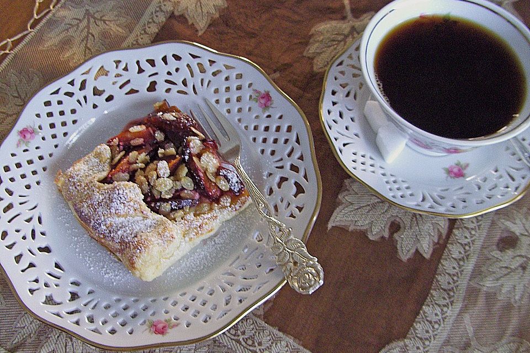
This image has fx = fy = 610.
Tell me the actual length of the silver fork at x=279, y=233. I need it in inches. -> Best guess, 5.0 inches.
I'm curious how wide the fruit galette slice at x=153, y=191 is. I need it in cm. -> Looks like 10.1 centimetres.
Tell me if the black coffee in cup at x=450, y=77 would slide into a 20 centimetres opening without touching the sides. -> yes
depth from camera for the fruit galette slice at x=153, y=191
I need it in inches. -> It's roughly 14.7 inches from the lens.
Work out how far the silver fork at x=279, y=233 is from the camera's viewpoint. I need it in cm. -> The depth is 36.1 centimetres.
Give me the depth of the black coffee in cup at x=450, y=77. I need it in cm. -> The camera is 37.4 centimetres from the black coffee in cup at x=450, y=77.
